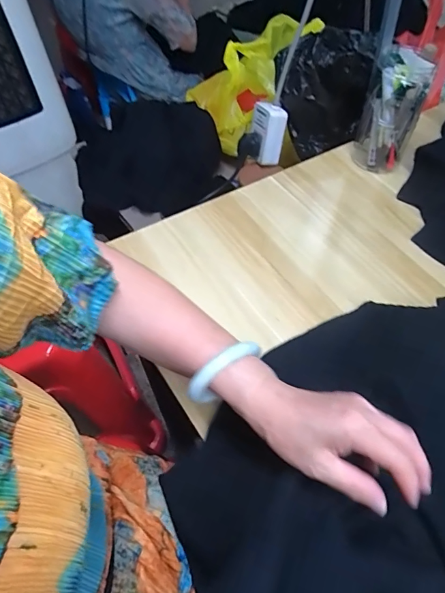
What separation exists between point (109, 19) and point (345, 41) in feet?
3.156

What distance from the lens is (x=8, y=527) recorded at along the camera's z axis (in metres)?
0.203

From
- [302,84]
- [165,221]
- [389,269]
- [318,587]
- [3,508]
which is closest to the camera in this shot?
[3,508]

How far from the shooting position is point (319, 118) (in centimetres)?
70.0

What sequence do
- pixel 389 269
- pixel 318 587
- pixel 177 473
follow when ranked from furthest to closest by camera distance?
pixel 389 269 > pixel 177 473 > pixel 318 587

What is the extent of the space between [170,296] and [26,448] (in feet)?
0.533

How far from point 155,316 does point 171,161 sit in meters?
0.617

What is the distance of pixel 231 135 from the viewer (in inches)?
34.13

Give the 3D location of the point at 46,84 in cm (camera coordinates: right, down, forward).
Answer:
(-45.8, -55.9, 115.8)

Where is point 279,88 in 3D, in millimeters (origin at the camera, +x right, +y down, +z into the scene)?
(100, -343, 687)

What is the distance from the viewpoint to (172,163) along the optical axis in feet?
2.847

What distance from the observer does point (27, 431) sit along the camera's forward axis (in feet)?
0.753

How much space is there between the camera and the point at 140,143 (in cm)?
88.6

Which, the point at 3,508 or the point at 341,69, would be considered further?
the point at 341,69

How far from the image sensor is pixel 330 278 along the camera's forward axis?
0.519 m

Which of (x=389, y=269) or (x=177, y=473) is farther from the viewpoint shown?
(x=389, y=269)

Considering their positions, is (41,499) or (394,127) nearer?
(41,499)

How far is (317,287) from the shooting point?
1.674 ft

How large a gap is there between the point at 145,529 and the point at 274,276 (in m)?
0.335

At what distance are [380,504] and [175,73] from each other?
1.625 m

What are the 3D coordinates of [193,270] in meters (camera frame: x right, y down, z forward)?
(-0.035, -0.031, 0.534)

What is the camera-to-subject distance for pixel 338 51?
0.621 metres

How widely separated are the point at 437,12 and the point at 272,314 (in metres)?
0.805
